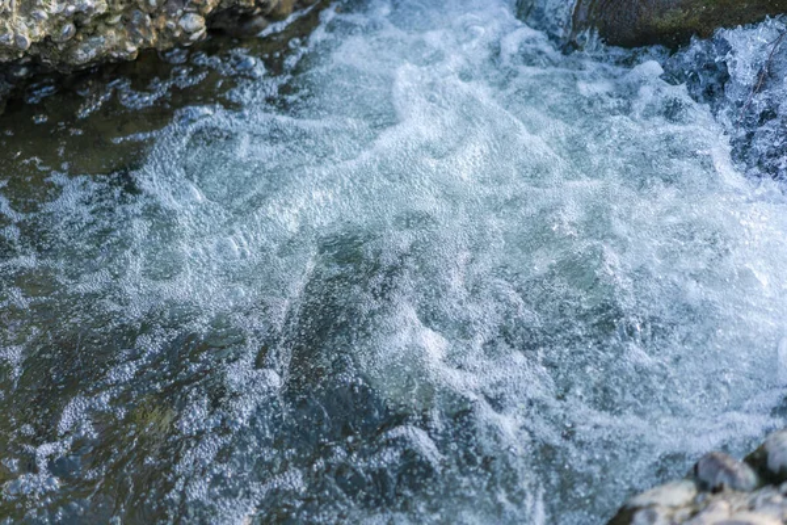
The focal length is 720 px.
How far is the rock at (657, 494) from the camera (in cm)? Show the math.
Edge pixels: (626, 505), (695, 483)
Physical span ≈ 22.5 cm
Apparent span = √((695 - 626)² + (505 - 483)²) = 72 px
Distance from the camera = focal length · physical span / apparent span = 720 · 22.5 / 72 = 225.0 cm
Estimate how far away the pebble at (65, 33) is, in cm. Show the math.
Edge pixels: (53, 41), (75, 25)
Physical span ≈ 13.4 cm
Apparent span = √((75 - 53)² + (41 - 25)²) = 27 px
Distance from the camera = focal length · physical span / apparent span = 720 · 13.4 / 27 = 357.3 cm
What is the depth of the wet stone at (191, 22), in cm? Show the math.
Edge pixels: (178, 23), (205, 23)
Physical span ≈ 15.1 cm
Apparent span = 205 - 178 = 27 px
Distance from the camera = focal length · physical span / apparent span = 720 · 15.1 / 27 = 402.7 cm
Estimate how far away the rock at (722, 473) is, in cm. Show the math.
Edge pixels: (693, 474), (756, 474)
Physical span ≈ 19.7 cm
Apparent span = 756 - 693 = 63 px
Distance from the camera = focal length · physical span / apparent span = 720 · 19.7 / 63 = 225.1 cm
